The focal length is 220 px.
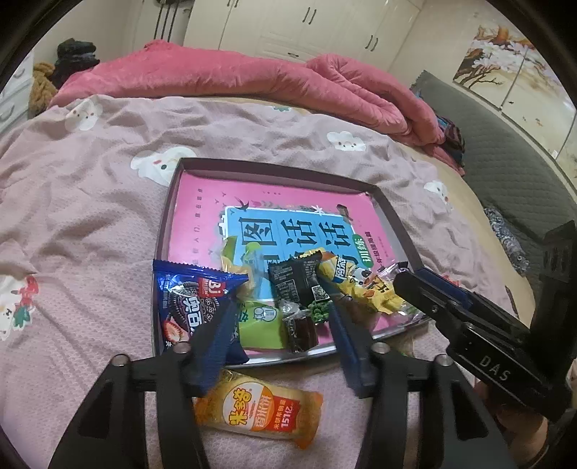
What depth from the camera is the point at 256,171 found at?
0.275 m

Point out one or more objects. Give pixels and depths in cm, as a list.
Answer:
- black packet (299,285): 18.3 cm
- blue cookie packet (191,307): 13.6 cm

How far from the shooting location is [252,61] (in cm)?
49.3

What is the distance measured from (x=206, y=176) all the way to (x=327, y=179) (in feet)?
0.552

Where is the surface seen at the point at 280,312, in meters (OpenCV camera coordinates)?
(-0.003, 0.053, 0.173)

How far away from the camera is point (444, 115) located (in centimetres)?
115.9

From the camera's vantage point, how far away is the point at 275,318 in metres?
0.170

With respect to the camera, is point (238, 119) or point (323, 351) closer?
point (323, 351)

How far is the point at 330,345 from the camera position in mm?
179

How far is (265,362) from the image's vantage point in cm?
13.8

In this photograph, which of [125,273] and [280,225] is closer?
[125,273]

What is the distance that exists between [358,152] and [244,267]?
373 mm

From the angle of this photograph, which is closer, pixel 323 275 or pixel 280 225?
pixel 323 275

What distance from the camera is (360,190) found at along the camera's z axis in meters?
0.333

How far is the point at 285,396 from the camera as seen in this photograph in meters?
0.126

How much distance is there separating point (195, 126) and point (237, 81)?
1.048ft

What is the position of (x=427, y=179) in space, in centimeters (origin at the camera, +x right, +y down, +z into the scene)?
(37.7, -17.7, 47.7)

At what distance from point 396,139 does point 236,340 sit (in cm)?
100.4
